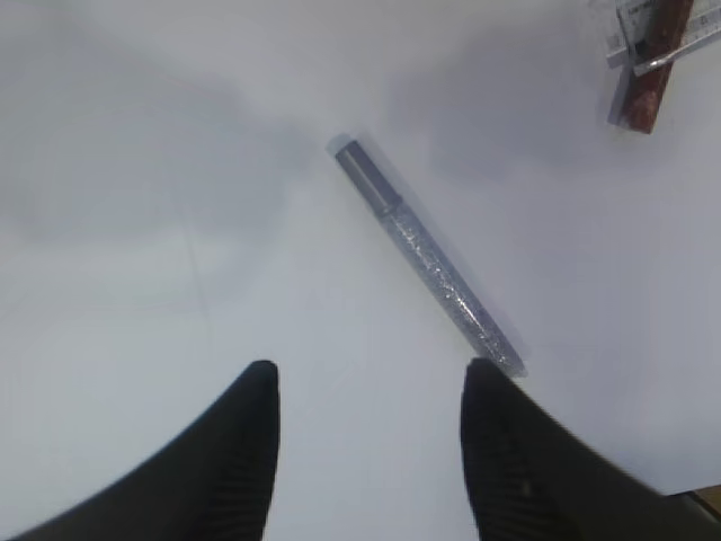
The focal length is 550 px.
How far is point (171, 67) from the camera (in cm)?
22.4
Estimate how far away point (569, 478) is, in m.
0.075
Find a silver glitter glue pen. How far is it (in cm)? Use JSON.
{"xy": [452, 292], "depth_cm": 24.2}
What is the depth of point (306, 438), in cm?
25.8
